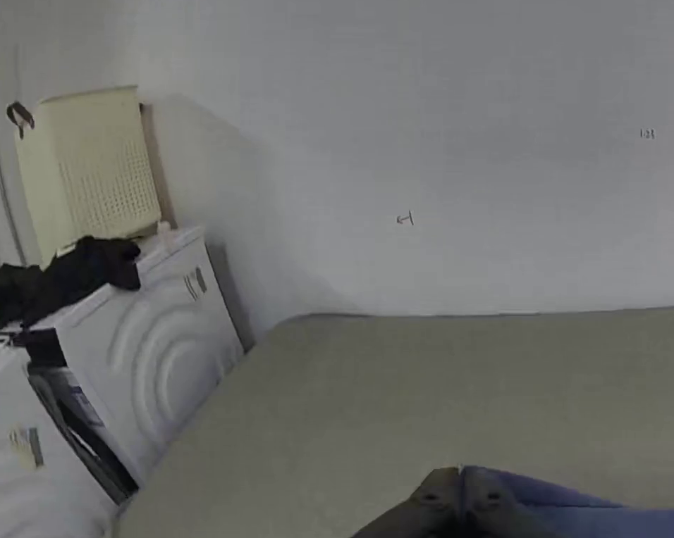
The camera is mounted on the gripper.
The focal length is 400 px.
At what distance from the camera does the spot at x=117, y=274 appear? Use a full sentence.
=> The depth at the spot at x=117, y=274 is 90.4 centimeters.
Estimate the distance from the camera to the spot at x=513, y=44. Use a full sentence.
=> In camera coordinates, the spot at x=513, y=44 has a depth of 80.3 centimeters.
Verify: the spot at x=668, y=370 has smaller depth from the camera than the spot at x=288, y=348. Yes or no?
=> yes
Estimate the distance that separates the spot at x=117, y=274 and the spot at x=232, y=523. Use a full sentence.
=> Between the spot at x=117, y=274 and the spot at x=232, y=523, the distance is 61.4 centimeters.
